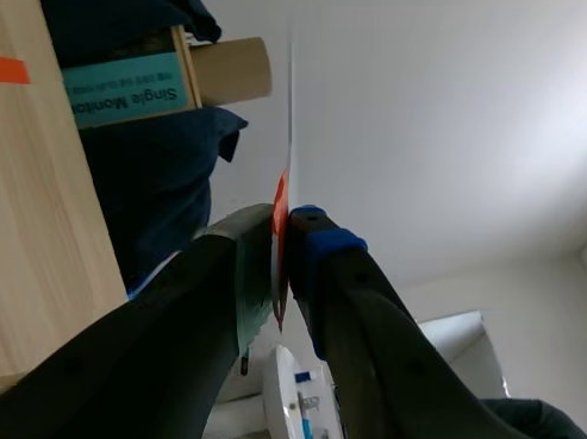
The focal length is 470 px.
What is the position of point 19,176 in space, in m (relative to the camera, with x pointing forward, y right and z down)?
(0.381, -0.216, -0.034)

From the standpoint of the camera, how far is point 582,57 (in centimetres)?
117.7

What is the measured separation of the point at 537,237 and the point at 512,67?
1153mm

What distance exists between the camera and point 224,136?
63.5 centimetres

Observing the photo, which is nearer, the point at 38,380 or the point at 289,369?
the point at 38,380

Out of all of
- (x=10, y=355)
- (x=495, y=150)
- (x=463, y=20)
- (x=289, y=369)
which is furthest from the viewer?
(x=289, y=369)

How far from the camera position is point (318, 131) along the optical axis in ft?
4.331

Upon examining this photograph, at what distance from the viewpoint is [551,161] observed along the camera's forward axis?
5.156 ft

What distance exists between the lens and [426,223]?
6.039ft

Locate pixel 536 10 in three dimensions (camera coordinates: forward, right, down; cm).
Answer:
(104.3, 57.4, -49.6)

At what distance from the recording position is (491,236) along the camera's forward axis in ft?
6.569

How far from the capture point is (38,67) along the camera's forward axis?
442mm

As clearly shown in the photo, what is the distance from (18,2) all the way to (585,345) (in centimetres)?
248.3

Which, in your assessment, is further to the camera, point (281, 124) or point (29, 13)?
point (281, 124)

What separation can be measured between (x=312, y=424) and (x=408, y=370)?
2357 mm

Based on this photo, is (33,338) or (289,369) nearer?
(33,338)

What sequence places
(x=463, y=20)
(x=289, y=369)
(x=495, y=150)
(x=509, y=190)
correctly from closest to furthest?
(x=463, y=20) → (x=495, y=150) → (x=509, y=190) → (x=289, y=369)

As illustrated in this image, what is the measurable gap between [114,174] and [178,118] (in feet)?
0.316

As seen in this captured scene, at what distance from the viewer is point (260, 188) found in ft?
4.966

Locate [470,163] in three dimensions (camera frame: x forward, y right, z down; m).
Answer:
(1.526, 0.598, -0.189)

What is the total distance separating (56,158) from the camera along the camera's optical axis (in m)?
0.443

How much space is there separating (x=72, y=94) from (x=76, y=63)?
0.034 m

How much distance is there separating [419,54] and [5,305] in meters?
1.046
